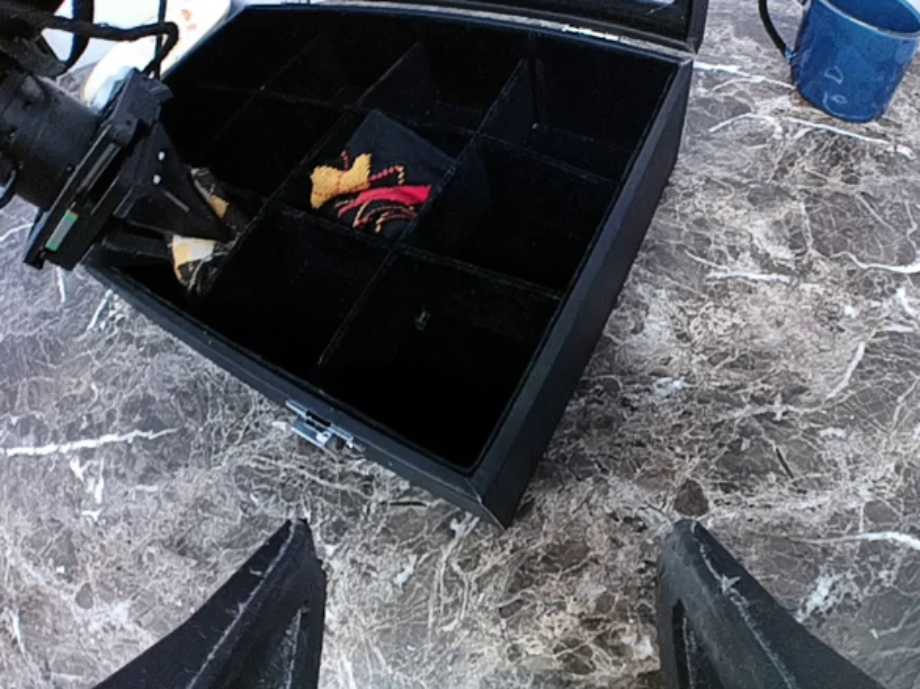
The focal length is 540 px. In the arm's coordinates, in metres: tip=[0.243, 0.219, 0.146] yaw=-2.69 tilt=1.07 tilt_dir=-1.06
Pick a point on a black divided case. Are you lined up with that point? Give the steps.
Black divided case: pixel (430, 346)
Where the gripper would land if it went straight down: (528, 626)
Offset right in the image ≈ -0.043 m
Offset up in the image ≈ 0.132 m
Image right, in the arm's axes = (cos(yaw), sin(yaw)) = (cos(-2.69), sin(-2.69)) = (-0.900, -0.436)
Image up, in the arm's axes = (-sin(yaw), cos(yaw)) = (0.436, -0.900)
Move = offset right * image right + offset up * image up = -0.043 * (-0.900, -0.436) + 0.132 * (0.436, -0.900) = (0.096, -0.100) m
Goal = tip + move = (0.243, 0.219) + (0.096, -0.100) = (0.339, 0.119) m
Length of the move = sqrt(0.096^2 + (-0.100)^2) = 0.139 m
Lined up (within 0.02 m)? 0.139 >= 0.02, so no
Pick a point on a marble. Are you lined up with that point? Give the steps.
Marble: pixel (792, 385)
Where the gripper would land if it went straight down: (528, 626)
Offset right in the image ≈ 0.136 m
Offset up in the image ≈ 0.097 m
Image right, in the arm's axes = (cos(yaw), sin(yaw)) = (cos(-2.69), sin(-2.69)) = (-0.900, -0.436)
Image up, in the arm's axes = (-sin(yaw), cos(yaw)) = (0.436, -0.900)
Move = offset right * image right + offset up * image up = 0.136 * (-0.900, -0.436) + 0.097 * (0.436, -0.900) = (-0.080, -0.147) m
Goal = tip + move = (0.243, 0.219) + (-0.080, -0.147) = (0.163, 0.072) m
Length of the move = sqrt((-0.080)^2 + (-0.147)^2) = 0.167 m
Lined up (within 0.02 m)? 0.167 >= 0.02, so no
